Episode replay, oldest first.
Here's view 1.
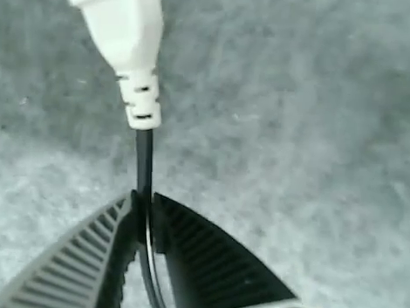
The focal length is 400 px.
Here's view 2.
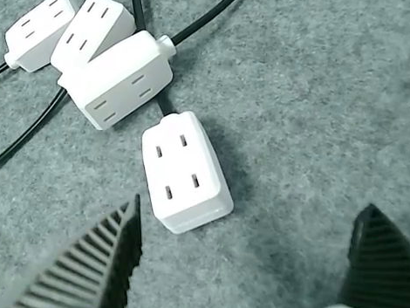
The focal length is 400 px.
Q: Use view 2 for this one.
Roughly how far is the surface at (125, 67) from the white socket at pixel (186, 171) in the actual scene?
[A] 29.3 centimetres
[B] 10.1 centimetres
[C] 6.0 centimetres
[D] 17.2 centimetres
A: [C]
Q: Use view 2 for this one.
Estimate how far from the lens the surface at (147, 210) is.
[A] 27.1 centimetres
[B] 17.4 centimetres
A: [B]
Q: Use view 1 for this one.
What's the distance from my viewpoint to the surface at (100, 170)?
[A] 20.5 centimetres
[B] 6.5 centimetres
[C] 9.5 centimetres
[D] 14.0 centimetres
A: [D]
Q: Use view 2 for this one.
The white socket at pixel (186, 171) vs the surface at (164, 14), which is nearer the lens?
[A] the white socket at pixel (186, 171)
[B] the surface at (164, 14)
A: [A]
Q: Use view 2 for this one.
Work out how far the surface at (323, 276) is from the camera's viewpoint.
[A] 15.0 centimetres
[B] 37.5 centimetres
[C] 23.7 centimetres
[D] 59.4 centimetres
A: [A]
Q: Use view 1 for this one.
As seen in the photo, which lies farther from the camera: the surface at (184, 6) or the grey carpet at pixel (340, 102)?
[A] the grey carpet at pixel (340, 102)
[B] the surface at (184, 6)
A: [A]
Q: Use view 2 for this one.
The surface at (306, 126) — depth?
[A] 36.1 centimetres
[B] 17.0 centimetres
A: [B]
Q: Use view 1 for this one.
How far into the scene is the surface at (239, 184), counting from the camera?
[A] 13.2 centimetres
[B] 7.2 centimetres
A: [A]
